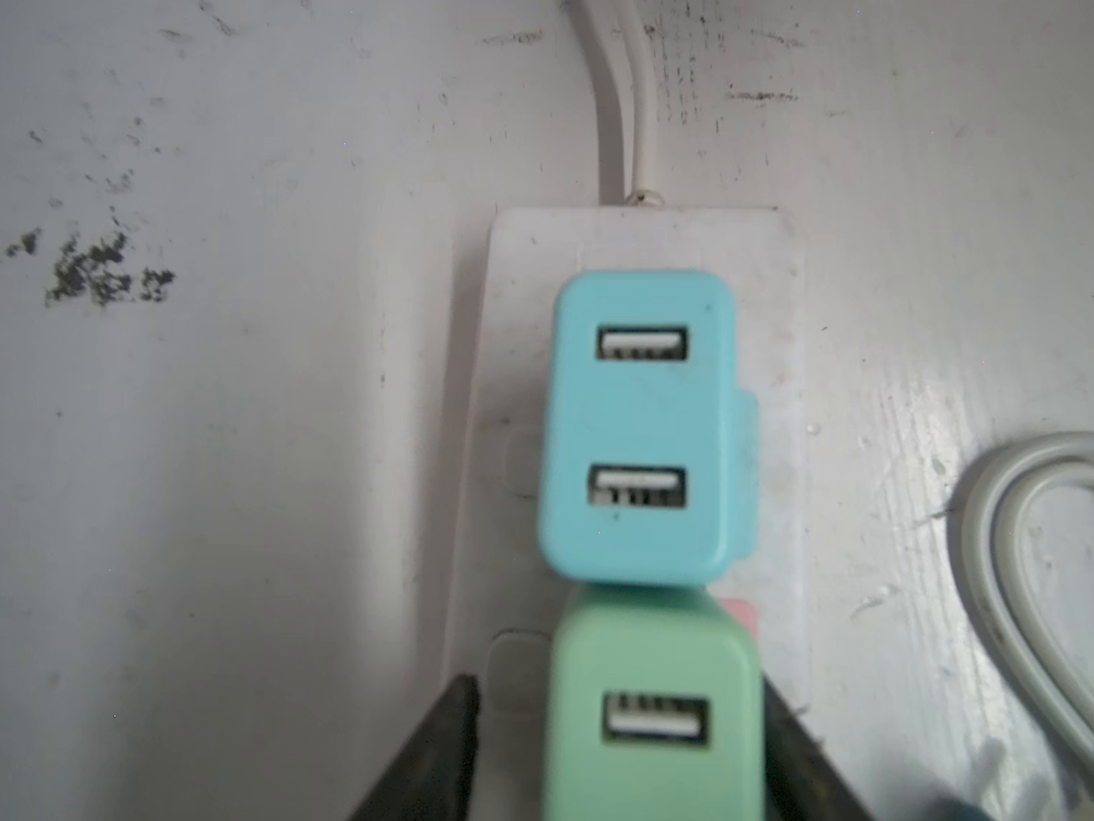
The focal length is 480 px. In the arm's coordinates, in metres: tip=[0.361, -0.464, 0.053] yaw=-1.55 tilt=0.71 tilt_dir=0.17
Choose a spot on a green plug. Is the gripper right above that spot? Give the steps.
Green plug: at (652, 781)
Going straight down, the gripper lands at: (600, 698)
Gap right in the image ≈ 0.011 m
Gap up in the image ≈ 0.004 m
Image right, in the arm's axes = (cos(yaw), sin(yaw)) = (cos(-1.55), sin(-1.55)) = (0.021, -1.000)
Image up, in the arm's axes = (-sin(yaw), cos(yaw)) = (1.000, 0.021)
Move = gap right × image right + gap up × image up = 0.011 × (0.021, -1.000) + 0.004 × (1.000, 0.021) = (0.004, -0.011) m
Goal = tip + move = (0.361, -0.464) + (0.004, -0.011) = (0.365, -0.475) m
Distance to move = √(0.004² + (-0.011)²) = 0.012 m
Lined up (within 0.02 m)? 0.012 < 0.02, so yes
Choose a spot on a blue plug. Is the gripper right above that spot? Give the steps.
Blue plug: at (638, 424)
Going straight down, the gripper lands at: (600, 698)
Gap right in the image ≈ 0.010 m
Gap up in the image ≈ 0.042 m
Image right, in the arm's axes = (cos(yaw), sin(yaw)) = (cos(-1.55), sin(-1.55)) = (0.021, -1.000)
Image up, in the arm's axes = (-sin(yaw), cos(yaw)) = (1.000, 0.021)
Move = gap right × image right + gap up × image up = 0.010 × (0.021, -1.000) + 0.042 × (1.000, 0.021) = (0.042, -0.009) m
Goal = tip + move = (0.361, -0.464) + (0.042, -0.009) = (0.403, -0.473) m
Distance to move = √(0.042² + (-0.009)²) = 0.043 m
Lined up (within 0.02 m)? 0.043 ≥ 0.02, so no
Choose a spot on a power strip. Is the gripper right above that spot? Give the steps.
Power strip: at (780, 312)
Going straight down, the gripper lands at: (600, 698)
Gap right in the image ≈ 0.042 m
Gap up in the image ≈ 0.075 m
Image right, in the arm's axes = (cos(yaw), sin(yaw)) = (cos(-1.55), sin(-1.55)) = (0.021, -1.000)
Image up, in the arm's axes = (-sin(yaw), cos(yaw)) = (1.000, 0.021)
Move = gap right × image right + gap up × image up = 0.042 × (0.021, -1.000) + 0.075 × (1.000, 0.021) = (0.076, -0.040) m
Goal = tip + move = (0.361, -0.464) + (0.076, -0.040) = (0.437, -0.504) m
Distance to move = √(0.076² + (-0.040)²) = 0.086 m
Lined up (within 0.02 m)? 0.086 ≥ 0.02, so no
